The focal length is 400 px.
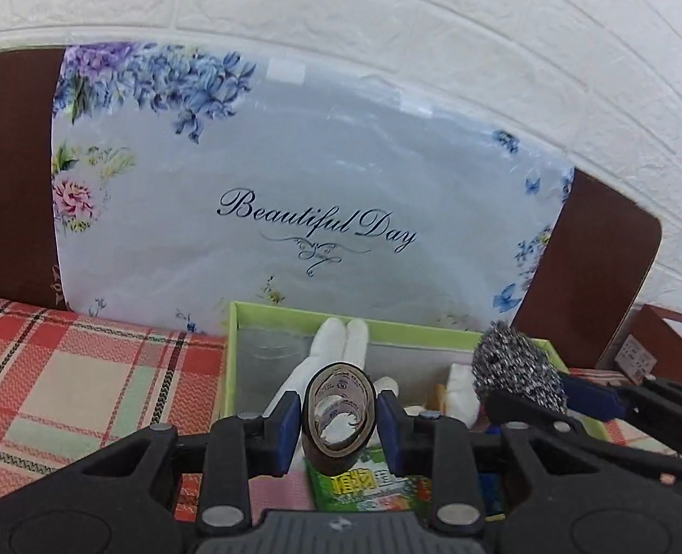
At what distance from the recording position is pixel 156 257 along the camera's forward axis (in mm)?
325

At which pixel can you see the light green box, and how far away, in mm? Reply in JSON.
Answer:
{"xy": [292, 312], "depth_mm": 270}

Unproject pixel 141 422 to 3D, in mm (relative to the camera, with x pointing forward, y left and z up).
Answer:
(254, 148, -105)

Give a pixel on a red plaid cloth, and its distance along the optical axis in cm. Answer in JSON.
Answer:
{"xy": [50, 369], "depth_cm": 26.2}

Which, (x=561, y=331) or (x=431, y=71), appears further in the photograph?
(x=561, y=331)

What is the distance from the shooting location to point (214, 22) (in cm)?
26.1

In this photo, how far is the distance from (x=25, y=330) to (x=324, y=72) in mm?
349

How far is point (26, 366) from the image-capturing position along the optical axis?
254 millimetres

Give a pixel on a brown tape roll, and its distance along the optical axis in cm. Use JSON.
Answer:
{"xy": [339, 425], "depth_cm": 13.4}

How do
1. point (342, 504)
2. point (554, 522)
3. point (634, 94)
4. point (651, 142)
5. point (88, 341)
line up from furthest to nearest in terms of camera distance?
point (651, 142) > point (634, 94) > point (88, 341) > point (342, 504) > point (554, 522)

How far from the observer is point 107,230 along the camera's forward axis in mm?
304

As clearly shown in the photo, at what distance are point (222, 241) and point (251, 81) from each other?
135 mm

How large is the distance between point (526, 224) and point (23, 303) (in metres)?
0.521

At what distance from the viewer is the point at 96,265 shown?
1.044 feet

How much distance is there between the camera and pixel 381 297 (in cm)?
37.9

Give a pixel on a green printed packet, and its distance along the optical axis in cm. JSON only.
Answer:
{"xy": [373, 482], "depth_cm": 20.3}

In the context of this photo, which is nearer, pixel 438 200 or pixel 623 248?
pixel 438 200

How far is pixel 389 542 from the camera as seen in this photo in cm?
5.2

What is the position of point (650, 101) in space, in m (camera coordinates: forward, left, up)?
(0.334, -0.366, 0.217)

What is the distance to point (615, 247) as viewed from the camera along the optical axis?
40.1 cm

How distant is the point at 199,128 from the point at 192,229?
0.086 metres
